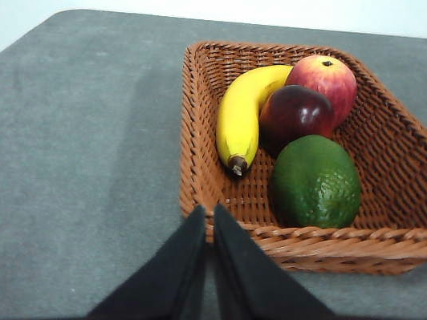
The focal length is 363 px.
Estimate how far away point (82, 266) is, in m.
0.234
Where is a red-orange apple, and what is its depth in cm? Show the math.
Position in the image: (323, 78)
Opposite edges: (300, 59), (351, 108)
Span in pixels = √((351 - 300)² + (108 - 59)²) = 71 px
True span ≈ 6.8 cm
Distance from the camera = focal length × true span / span in pixels = 363 × 6.8 / 71 = 34.8 cm
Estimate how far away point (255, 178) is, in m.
0.306
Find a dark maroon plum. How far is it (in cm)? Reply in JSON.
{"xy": [297, 114], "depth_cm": 29.7}
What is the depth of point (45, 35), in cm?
57.6
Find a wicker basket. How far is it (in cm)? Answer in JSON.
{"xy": [202, 175], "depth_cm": 23.4}
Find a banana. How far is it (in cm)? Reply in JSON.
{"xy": [241, 114], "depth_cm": 31.2}
